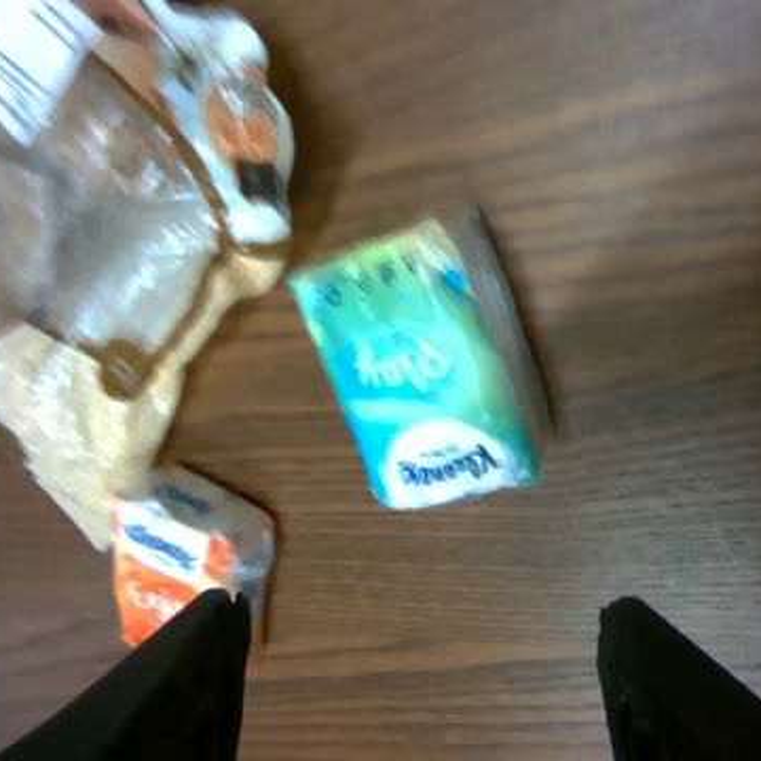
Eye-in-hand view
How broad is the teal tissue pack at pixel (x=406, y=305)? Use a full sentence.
In reality, the teal tissue pack at pixel (x=406, y=305) is 5.3 centimetres wide.
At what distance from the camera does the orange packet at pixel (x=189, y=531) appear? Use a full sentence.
The estimated depth of the orange packet at pixel (x=189, y=531) from the camera is 23.3 centimetres.
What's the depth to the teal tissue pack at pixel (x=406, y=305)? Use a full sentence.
The teal tissue pack at pixel (x=406, y=305) sits 17.4 centimetres from the camera.
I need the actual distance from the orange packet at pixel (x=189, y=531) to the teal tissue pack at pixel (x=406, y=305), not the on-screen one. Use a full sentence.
The real-world distance between the orange packet at pixel (x=189, y=531) and the teal tissue pack at pixel (x=406, y=305) is approximately 12.0 centimetres.
